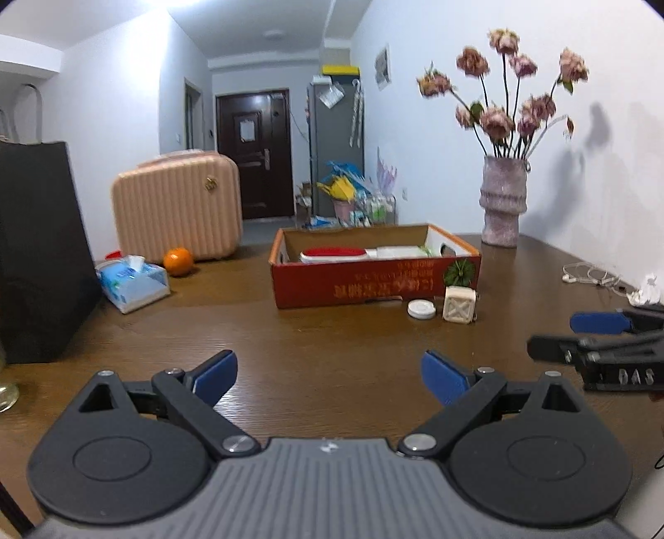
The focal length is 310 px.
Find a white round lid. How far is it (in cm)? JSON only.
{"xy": [421, 309], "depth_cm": 42.4}
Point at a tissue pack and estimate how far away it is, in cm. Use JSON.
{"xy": [132, 282], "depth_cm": 44.7}
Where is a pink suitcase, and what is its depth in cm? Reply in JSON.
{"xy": [177, 212], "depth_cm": 61.6}
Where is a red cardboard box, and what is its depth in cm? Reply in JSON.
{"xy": [374, 286], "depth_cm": 45.3}
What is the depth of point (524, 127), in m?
0.555
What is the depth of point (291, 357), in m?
0.346
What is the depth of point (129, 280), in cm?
44.1
